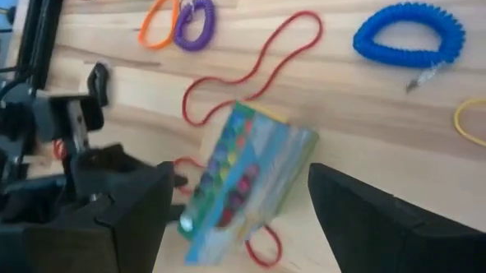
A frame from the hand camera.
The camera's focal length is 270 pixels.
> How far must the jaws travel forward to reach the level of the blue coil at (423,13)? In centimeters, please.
8.0 centimeters
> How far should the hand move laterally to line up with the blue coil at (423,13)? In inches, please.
right by 4.5 inches
